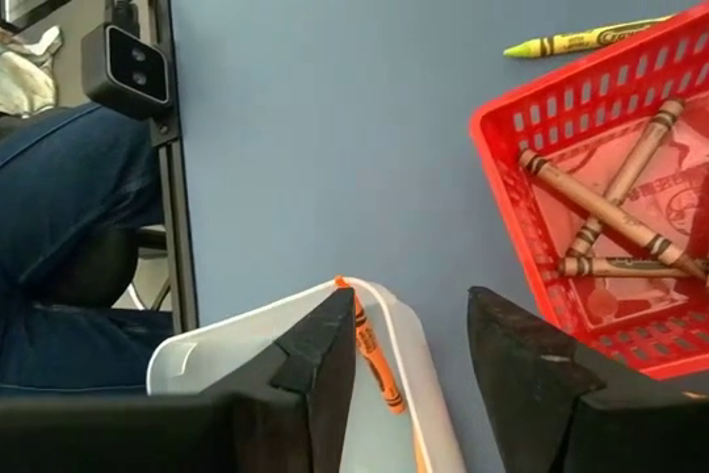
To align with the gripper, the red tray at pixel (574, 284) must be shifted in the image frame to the left.
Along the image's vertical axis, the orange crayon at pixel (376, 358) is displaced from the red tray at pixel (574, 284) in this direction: down.
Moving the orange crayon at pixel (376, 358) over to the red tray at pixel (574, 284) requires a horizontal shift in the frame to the right.
